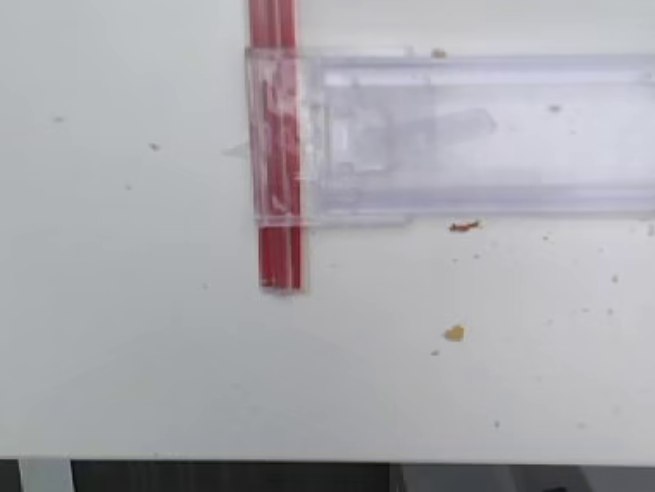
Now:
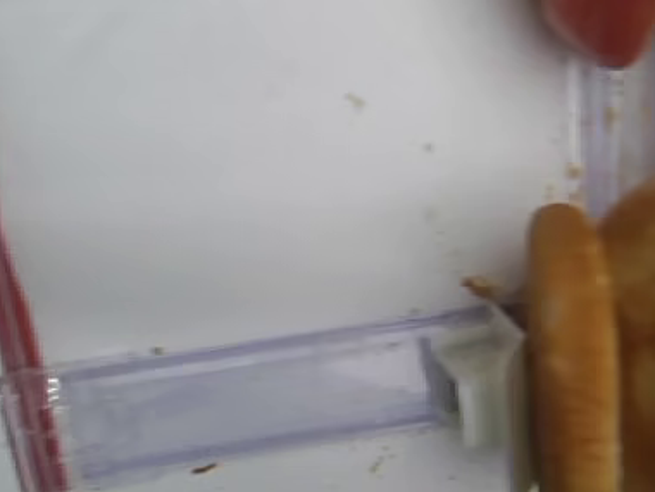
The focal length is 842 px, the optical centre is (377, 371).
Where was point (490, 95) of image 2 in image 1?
out of view
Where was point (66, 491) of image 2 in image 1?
[300, 218]
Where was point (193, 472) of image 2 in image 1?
[451, 228]
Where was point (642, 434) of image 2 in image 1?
out of view
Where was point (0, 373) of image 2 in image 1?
[248, 44]
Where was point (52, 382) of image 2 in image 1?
[307, 72]
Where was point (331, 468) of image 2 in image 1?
[621, 252]
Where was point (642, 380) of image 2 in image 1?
out of view
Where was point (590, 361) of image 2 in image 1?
out of view
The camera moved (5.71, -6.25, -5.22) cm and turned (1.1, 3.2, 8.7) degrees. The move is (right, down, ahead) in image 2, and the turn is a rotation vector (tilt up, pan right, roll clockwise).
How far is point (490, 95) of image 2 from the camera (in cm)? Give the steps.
In image 1: out of view, so can't triangulate
Estimated depth ~ 23.0 cm
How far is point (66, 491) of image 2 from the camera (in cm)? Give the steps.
In image 1: (300, 218)
Lens distortion: small
With the camera's turn undone = (300, 218) rotated by (-1.1, -3.2, -8.7) degrees = (232, 251)
Parallax in y = 251 - 491 = -240 px
Pixels from centre = 251 - 371 = -120 px
Depth = (focal length * move down - pixels from centre * move ahead) / parallax = (842 * (-6.25) - (-120) * (-5.22)) / (-240) = (-5262.5 - 626.4) / (-240) = -5888.9 / (-240) = 24.5 cm
